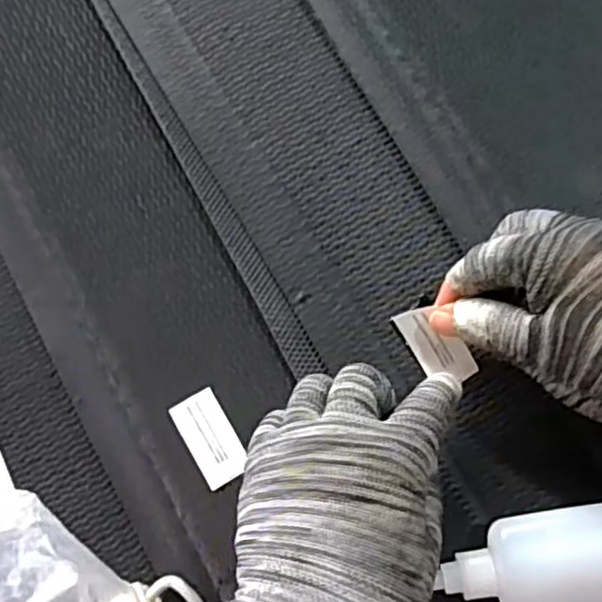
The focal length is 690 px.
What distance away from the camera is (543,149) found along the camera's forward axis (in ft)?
1.214

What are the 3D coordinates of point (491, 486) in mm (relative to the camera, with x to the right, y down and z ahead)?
(97, 95, 347)

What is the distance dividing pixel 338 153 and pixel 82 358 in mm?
185

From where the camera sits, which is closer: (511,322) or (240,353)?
(511,322)

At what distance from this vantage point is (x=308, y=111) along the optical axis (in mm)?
398

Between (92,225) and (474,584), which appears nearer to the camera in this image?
(474,584)

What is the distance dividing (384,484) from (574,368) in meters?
0.094

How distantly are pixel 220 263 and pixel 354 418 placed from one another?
14.9 centimetres

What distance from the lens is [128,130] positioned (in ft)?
1.365

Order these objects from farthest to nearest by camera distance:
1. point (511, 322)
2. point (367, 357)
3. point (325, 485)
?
point (367, 357) → point (511, 322) → point (325, 485)

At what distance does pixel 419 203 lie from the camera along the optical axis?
0.384m

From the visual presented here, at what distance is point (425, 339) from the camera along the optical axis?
35.9 cm

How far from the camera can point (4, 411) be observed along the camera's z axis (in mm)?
395

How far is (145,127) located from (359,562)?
282mm

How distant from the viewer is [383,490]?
0.259 meters

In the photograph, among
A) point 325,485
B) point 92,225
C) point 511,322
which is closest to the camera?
point 325,485

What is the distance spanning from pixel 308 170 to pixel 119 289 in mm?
127

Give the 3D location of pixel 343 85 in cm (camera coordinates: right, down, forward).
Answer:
(2.5, -12.5, 40.1)

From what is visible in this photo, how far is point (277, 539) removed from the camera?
26.6 cm

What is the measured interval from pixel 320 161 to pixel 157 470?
19.3cm

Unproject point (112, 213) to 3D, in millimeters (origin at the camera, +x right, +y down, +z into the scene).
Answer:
(-110, -51, 405)

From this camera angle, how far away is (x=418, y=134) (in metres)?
0.381
